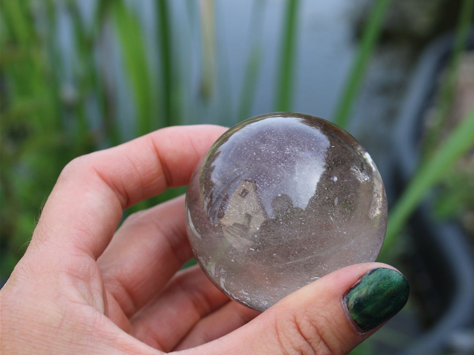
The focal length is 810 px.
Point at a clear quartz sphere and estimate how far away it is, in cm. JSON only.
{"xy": [284, 207], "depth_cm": 19.8}
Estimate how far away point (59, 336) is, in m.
0.192
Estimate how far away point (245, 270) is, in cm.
20.3
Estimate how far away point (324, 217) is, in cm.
19.9
